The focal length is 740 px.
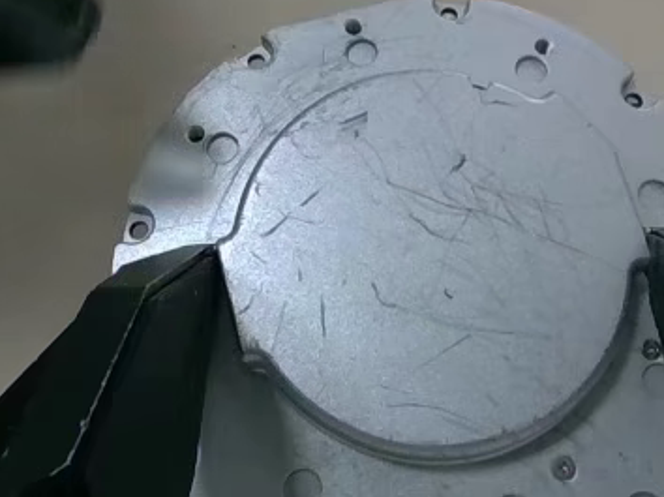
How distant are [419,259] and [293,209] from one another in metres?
0.018

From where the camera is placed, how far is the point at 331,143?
103 millimetres

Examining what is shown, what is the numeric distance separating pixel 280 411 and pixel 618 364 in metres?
0.044

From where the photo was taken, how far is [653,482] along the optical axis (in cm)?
9.5

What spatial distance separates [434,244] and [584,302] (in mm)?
21

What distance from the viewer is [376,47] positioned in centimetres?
10.7

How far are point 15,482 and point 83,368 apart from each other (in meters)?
0.012

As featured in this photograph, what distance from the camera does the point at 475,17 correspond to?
0.352 ft

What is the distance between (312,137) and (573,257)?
39mm

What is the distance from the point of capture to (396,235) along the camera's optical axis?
99mm

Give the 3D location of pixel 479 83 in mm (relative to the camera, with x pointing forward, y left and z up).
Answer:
(104, -21, 24)

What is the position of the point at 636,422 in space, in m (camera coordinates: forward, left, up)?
(0.096, -0.039, -0.022)

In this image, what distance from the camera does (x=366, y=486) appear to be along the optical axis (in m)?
0.095

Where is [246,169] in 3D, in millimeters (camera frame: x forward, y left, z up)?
(104, 12, 11)

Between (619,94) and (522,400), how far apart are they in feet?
0.152

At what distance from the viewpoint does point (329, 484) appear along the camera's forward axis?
0.313ft

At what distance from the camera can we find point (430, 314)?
0.096 meters

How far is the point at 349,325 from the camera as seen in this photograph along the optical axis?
97 mm
